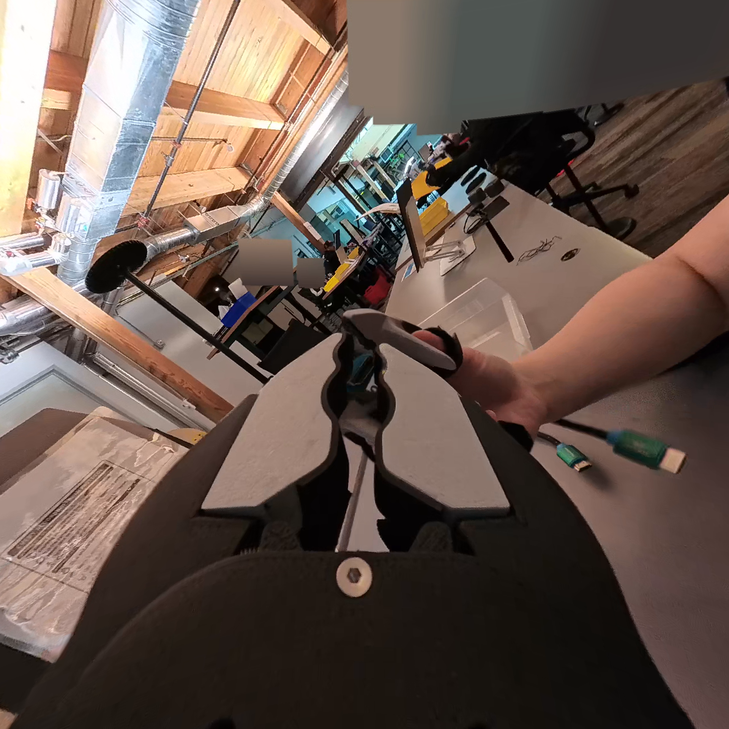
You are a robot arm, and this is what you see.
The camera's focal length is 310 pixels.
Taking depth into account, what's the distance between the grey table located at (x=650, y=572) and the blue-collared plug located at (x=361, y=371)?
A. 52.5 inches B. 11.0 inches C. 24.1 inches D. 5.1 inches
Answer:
B
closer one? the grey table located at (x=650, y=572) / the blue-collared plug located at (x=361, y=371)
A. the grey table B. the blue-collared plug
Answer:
B
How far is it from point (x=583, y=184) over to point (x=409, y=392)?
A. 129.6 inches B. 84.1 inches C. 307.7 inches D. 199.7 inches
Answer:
A
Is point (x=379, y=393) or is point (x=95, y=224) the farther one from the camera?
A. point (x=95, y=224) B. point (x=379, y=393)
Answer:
A
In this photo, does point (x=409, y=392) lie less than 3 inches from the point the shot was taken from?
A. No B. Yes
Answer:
A
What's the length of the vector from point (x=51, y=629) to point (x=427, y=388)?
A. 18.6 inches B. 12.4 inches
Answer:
A
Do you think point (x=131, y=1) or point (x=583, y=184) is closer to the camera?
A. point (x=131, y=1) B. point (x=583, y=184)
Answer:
A
